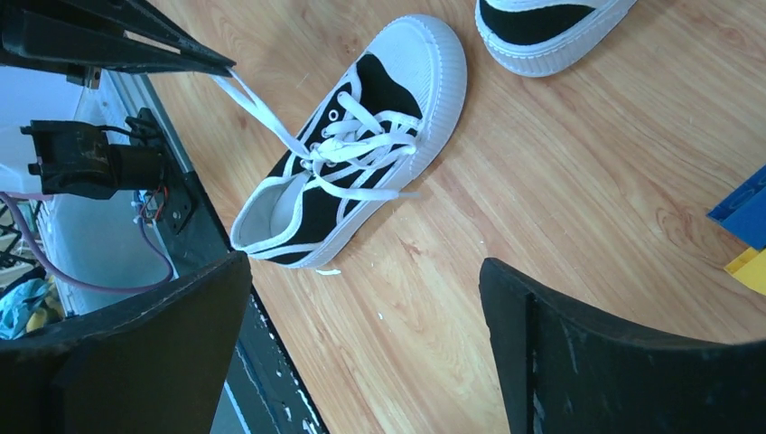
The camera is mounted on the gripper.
**how far left or right do the fingers have to go to be in line with the blue block located at (738, 212)**
Right: 18.0 centimeters.

**How far the fingers are from the shoe located at (370, 139)?**
15.5 centimeters.

**Where does the yellow block located at (745, 267) sit, left or right, with respect to the gripper?**
Right.

